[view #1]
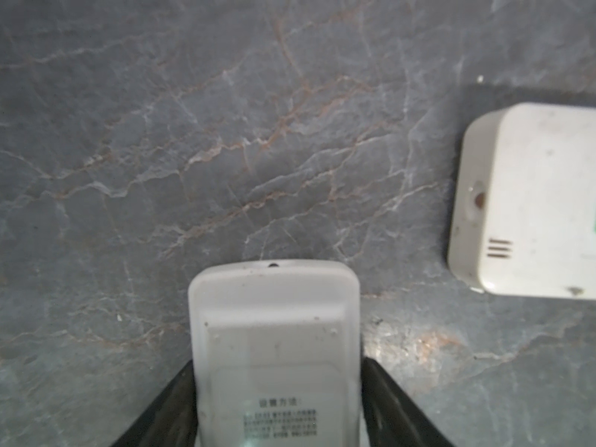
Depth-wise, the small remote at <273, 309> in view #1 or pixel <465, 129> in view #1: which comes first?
small remote at <273, 309> in view #1
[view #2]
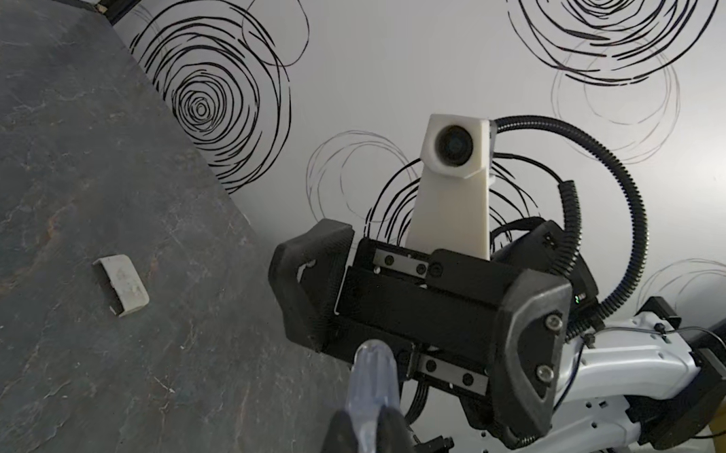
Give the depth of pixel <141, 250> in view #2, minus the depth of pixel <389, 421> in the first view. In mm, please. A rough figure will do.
438
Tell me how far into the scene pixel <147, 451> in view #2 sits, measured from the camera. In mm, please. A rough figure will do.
398
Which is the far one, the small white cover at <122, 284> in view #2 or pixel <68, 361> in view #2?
small white cover at <122, 284> in view #2
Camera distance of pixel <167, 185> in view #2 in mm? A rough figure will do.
612
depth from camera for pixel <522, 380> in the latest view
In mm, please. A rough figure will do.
185
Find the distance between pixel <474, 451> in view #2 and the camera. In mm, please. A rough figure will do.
506
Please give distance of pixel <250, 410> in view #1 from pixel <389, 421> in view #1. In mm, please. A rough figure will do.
40
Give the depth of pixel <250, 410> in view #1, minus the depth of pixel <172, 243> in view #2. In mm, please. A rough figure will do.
-487
